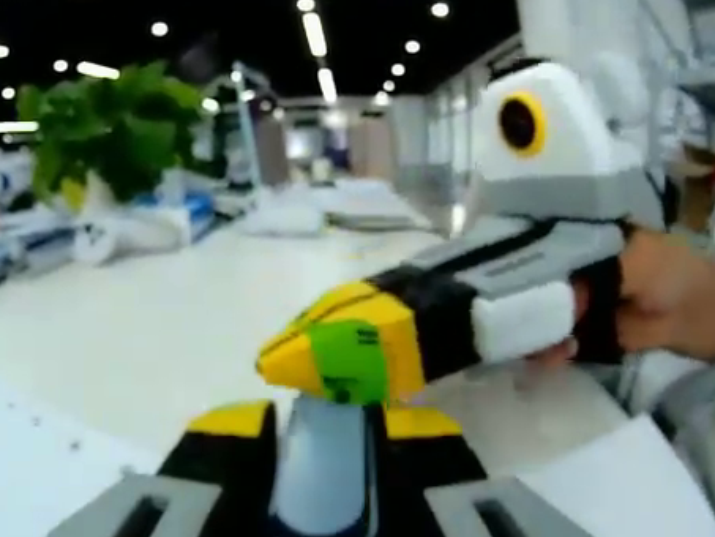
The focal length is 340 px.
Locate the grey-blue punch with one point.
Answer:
(322, 479)

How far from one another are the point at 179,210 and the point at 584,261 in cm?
41.7

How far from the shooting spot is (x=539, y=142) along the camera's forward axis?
11.6 centimetres

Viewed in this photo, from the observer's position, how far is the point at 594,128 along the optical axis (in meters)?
0.10

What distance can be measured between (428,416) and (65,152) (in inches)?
19.24

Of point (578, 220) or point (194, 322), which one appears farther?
point (194, 322)

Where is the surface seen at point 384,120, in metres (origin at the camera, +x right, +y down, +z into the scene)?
(0.527, -2.706, 5.767)

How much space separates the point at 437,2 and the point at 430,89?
105.50 inches

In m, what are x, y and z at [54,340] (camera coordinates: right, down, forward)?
(-0.205, 0.055, 0.156)

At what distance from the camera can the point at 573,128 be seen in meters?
0.10

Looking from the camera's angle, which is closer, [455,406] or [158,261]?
[455,406]

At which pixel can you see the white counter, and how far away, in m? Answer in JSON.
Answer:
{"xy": [147, 329], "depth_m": 0.191}

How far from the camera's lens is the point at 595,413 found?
0.390 ft

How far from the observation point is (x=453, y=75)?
4844 millimetres

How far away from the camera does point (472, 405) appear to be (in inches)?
5.47

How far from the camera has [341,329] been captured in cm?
8.6

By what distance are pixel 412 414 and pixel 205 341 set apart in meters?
0.14

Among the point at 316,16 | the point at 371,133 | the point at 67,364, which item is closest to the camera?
the point at 67,364

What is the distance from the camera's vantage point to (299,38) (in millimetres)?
3941
